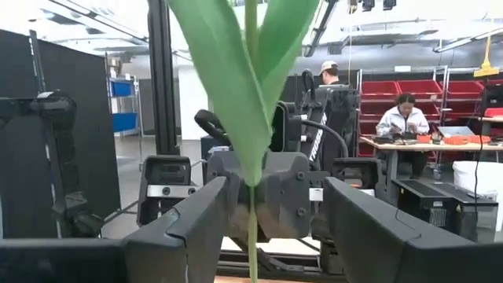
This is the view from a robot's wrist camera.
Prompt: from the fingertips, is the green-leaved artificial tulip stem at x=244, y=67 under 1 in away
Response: nope

